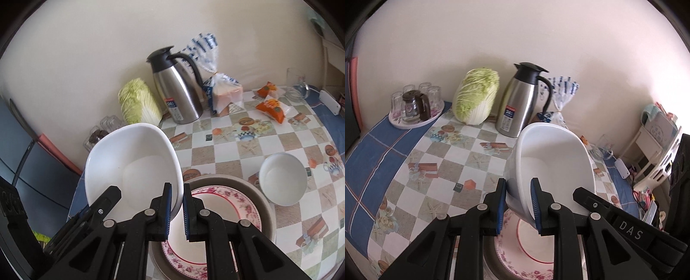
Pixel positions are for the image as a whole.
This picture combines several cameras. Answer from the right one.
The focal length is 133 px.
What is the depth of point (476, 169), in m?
0.35
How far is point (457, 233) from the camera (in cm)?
6.3
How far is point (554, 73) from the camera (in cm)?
47.4
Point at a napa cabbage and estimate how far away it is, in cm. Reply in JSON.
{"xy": [476, 97], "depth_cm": 38.7}
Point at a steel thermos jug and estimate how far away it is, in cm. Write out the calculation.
Position in the image: (519, 101)
Edges: (503, 94), (547, 109)
Apparent size = √((547 − 503)² + (109 − 94)²) = 46 px
Real size ≈ 16.1 cm
Distance from the camera = focal length × real size ÷ apparent size = 133 × 16.1 ÷ 46 = 46.6 cm
